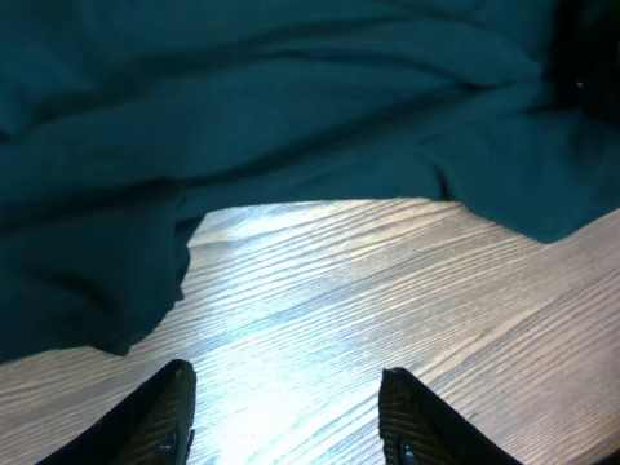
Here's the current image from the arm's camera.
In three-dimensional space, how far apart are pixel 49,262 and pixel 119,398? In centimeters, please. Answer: about 10.7 centimeters
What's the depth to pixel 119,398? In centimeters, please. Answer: about 28.5 centimeters
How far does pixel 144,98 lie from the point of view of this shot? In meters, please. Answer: about 0.252 meters
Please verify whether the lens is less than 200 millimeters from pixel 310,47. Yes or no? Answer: no
